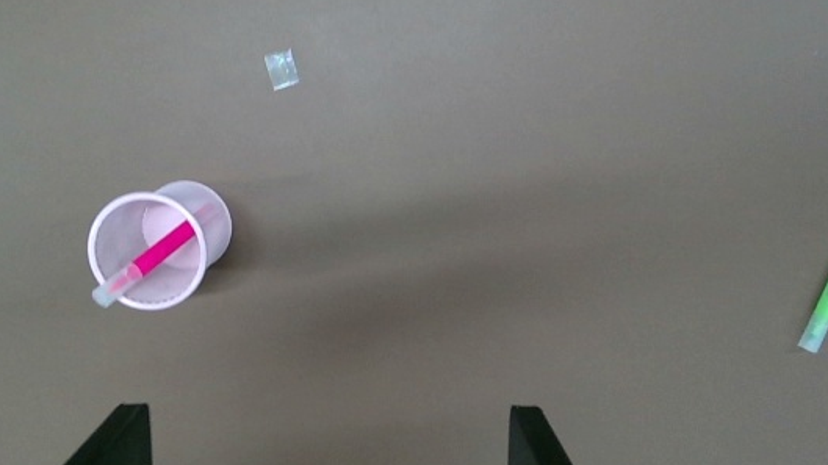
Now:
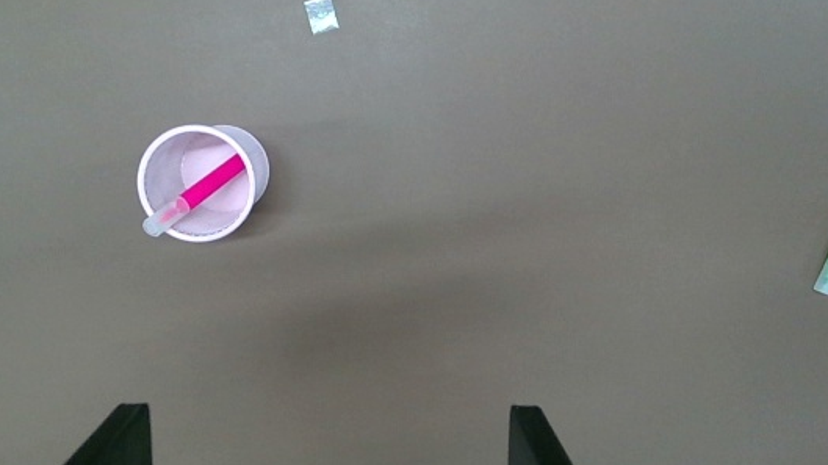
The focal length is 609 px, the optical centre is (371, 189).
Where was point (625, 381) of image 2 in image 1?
[600, 438]
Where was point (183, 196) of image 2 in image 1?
[136, 262]
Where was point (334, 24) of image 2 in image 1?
[295, 78]
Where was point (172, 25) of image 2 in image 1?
[132, 82]
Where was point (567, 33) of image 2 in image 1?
[535, 85]
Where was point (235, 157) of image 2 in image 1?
[186, 223]
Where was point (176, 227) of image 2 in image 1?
[128, 295]
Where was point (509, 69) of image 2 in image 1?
[476, 123]
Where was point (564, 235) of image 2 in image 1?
[535, 291]
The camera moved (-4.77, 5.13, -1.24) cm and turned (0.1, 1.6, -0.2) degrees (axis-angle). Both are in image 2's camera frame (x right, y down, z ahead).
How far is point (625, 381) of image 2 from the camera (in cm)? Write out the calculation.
Match in image 1: (600, 438)
Lens distortion: small
With the camera's turn undone = (600, 438) rotated by (-0.1, -1.6, 0.2) degrees = (580, 438)
Parallax in y = 438 - 381 = 57 px
Pixels from centre = 438 - 189 = 249 px
Depth = (focal length × move down - pixels from centre × move ahead) / parallax = (609 × 5.13 - 249 × (-1.24)) / 57 = (3124.17 - (-308.76)) / 57 = 3432.93 / 57 = 60.2 cm
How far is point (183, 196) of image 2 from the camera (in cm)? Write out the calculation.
Match in image 1: (136, 262)
Lens distortion: small
With the camera's turn undone = (136, 262) rotated by (-0.1, -1.6, 0.2) degrees = (116, 263)
Parallax in x = 116 - 183 = -67 px
Pixels from centre = 116 - 371 = -255 px
Depth = (focal length × move right - pixels from centre × move ahead) / parallax = (609 × (-4.77) - (-255) × (-1.24)) / (-67) = (-2904.93 - 316.2) / (-67) = -3221.13 / (-67) = 48.1 cm
